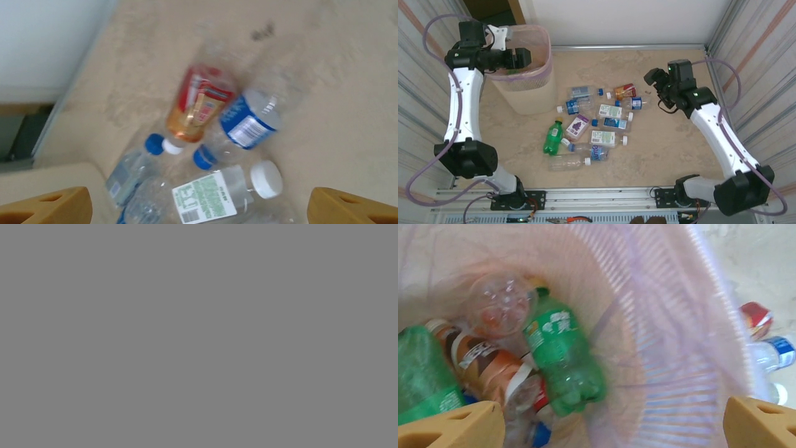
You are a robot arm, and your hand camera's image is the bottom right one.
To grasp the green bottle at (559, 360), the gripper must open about 5.8 centimeters.
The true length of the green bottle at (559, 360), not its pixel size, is 14.8 centimeters.
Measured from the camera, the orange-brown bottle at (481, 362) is 29.5 centimeters away.
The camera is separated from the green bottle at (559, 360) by 28.7 centimeters.
